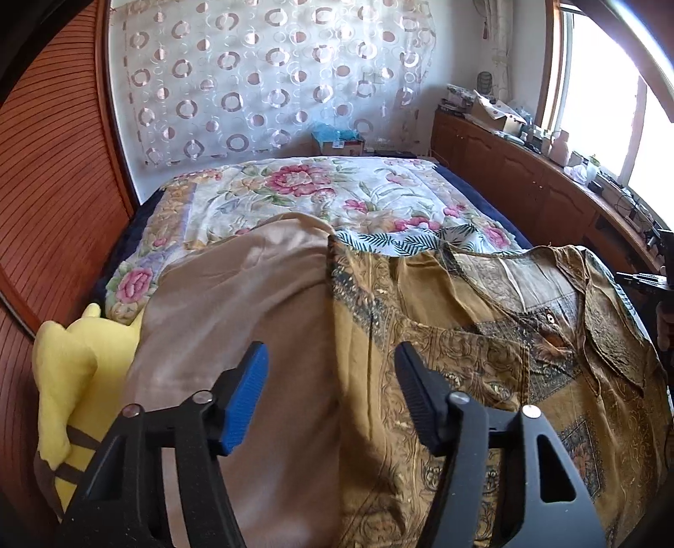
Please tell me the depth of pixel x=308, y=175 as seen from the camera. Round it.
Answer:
Looks like 103 cm.
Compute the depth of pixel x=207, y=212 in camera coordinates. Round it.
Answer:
Around 80 cm.
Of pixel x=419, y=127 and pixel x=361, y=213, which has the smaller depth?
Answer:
Pixel x=361, y=213, it seems.
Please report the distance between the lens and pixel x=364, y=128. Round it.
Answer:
Roughly 170 cm.
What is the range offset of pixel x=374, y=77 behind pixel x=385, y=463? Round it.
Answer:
131 cm farther.
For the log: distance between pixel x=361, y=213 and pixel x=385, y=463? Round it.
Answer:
Straight line: 78 cm.
